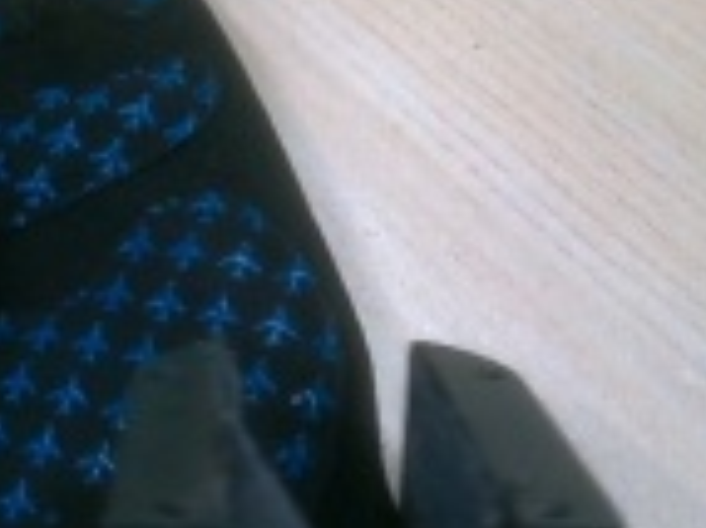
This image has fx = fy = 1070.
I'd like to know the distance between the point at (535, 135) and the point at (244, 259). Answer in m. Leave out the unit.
0.043
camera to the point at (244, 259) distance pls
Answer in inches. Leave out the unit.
4.7
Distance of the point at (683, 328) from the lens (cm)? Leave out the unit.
12.5
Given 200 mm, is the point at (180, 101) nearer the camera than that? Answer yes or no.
Yes
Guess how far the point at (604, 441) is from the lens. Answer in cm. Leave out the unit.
11.9
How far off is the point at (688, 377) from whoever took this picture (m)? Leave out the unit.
0.122
